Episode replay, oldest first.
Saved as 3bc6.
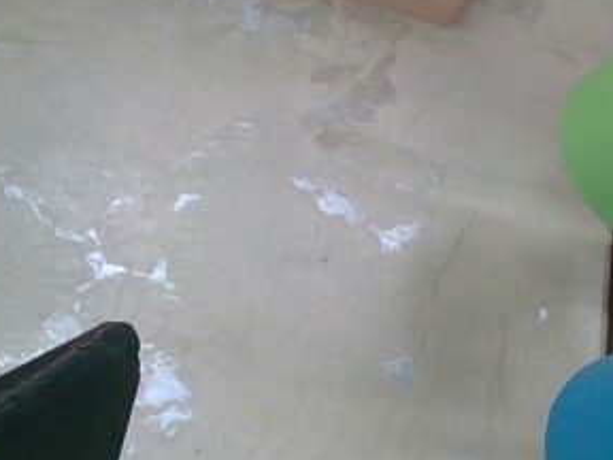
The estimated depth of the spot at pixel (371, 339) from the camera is 40.8 centimeters.
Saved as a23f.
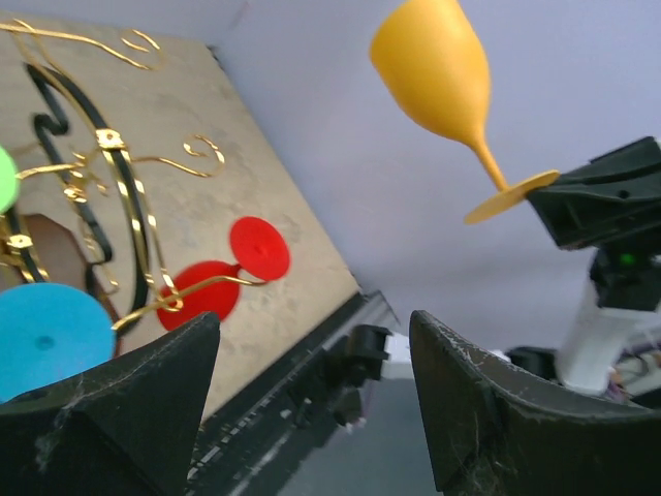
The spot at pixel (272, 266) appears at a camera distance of 41.0 centimeters.
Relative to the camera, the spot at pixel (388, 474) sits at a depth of 74.5 centimeters.
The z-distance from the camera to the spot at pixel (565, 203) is 33.3 centimeters.
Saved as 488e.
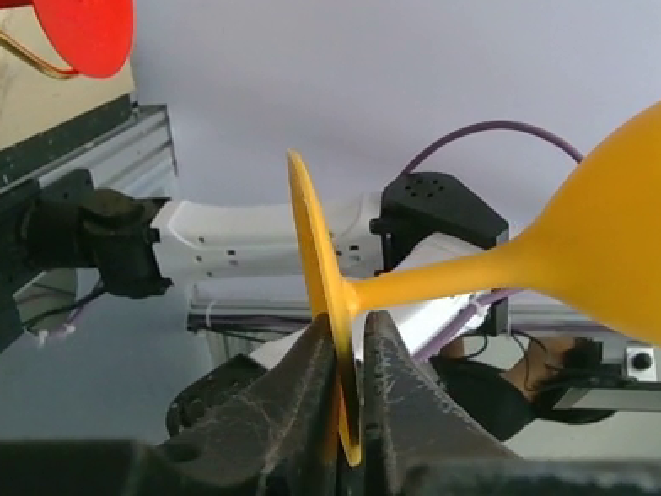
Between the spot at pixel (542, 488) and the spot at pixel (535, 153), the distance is 81.2 centimeters.
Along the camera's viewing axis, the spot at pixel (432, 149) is 75.6 centimeters out.
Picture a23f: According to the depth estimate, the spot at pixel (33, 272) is 46.4 centimeters from the camera.
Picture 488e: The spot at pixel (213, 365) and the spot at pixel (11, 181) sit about 51.5 centimeters from each other.
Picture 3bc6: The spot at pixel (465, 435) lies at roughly 39.9 centimeters from the camera.
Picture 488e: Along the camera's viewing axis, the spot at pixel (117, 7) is 31.0 centimeters out.
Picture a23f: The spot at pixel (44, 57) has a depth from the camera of 60.7 centimeters.
